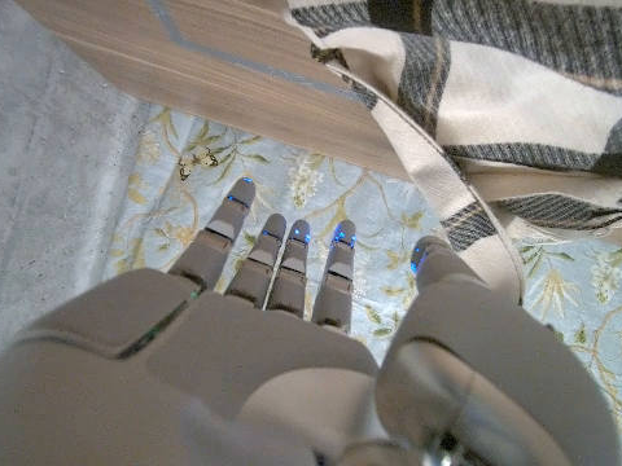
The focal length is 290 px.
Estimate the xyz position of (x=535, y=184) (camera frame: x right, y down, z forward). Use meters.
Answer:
(0.208, -0.041, 0.268)

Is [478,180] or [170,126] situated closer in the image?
[478,180]

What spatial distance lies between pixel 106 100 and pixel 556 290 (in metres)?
0.980

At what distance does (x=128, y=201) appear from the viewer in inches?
23.69

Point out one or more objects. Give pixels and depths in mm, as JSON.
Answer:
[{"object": "scarf", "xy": [538, 91], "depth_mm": 209}]

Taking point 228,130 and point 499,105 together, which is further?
point 228,130

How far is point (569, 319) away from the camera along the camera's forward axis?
0.613 m

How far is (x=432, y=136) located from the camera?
0.275m

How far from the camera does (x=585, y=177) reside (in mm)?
256

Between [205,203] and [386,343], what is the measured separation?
1.535 feet

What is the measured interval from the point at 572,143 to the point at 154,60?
0.490 metres

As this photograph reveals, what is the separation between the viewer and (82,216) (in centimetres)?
56.0

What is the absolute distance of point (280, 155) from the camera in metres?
0.609

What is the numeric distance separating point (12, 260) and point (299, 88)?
0.498m

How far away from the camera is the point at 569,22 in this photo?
15.2 cm

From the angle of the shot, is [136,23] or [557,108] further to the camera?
[136,23]

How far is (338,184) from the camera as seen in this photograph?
61.1 centimetres

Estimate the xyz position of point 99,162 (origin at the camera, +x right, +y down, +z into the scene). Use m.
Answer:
(-0.416, -0.127, 0.567)
